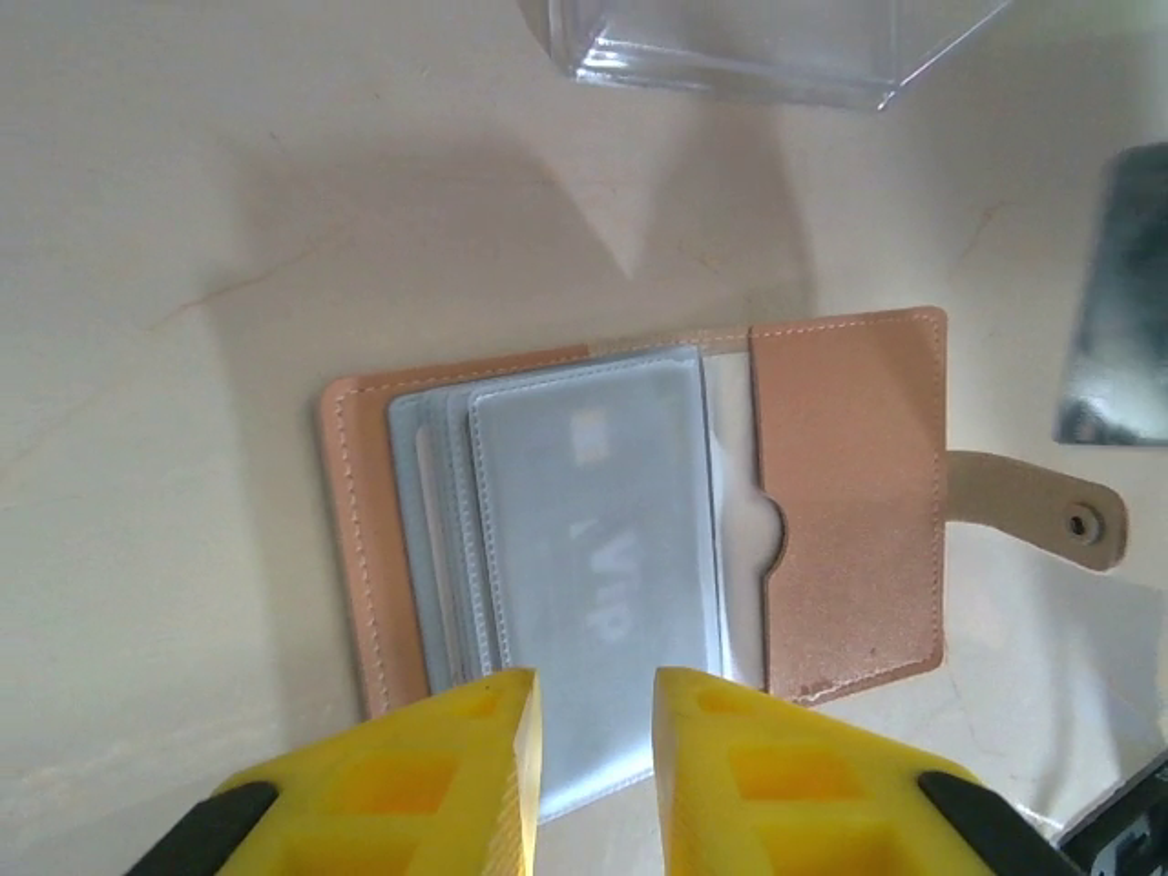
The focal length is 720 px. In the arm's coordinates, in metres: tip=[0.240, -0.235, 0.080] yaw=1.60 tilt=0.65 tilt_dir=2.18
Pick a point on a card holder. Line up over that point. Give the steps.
Card holder: pixel (849, 511)
Where the gripper would land: (449, 595)
Error right in the picture ~ 0.107 m
Error up in the picture ~ 0.004 m
Picture right, in the arm's axes = (cos(yaw), sin(yaw)) = (cos(1.60), sin(1.60)) = (-0.029, 1.000)
Picture up, in the arm's axes = (-sin(yaw), cos(yaw)) = (-1.000, -0.029)
Move = error right * picture right + error up * picture up = 0.107 * (-0.029, 1.000) + 0.004 * (-1.000, -0.029) = (-0.007, 0.107) m
New position = tip + move = (0.240, -0.235) + (-0.007, 0.107) = (0.233, -0.128) m
Length of the move = sqrt((-0.007)**2 + 0.107**2) = 0.107 m
Lined up before moving (within 0.02 m)? 0.107 >= 0.02, so no
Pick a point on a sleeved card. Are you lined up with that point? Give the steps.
Sleeved card: pixel (584, 566)
Where the gripper would land: (449, 595)
Error right in the picture ~ 0.029 m
Error up in the picture ~ 0.001 m
Picture right, in the arm's axes = (cos(yaw), sin(yaw)) = (cos(1.60), sin(1.60)) = (-0.029, 1.000)
Picture up, in the arm's axes = (-sin(yaw), cos(yaw)) = (-1.000, -0.029)
Move = error right * picture right + error up * picture up = 0.029 * (-0.029, 1.000) + 0.001 * (-1.000, -0.029) = (-0.002, 0.029) m
New position = tip + move = (0.240, -0.235) + (-0.002, 0.029) = (0.238, -0.206) m
Length of the move = sqrt((-0.002)**2 + 0.029**2) = 0.029 m
Lined up (within 0.02 m)? 0.029 >= 0.02, so no
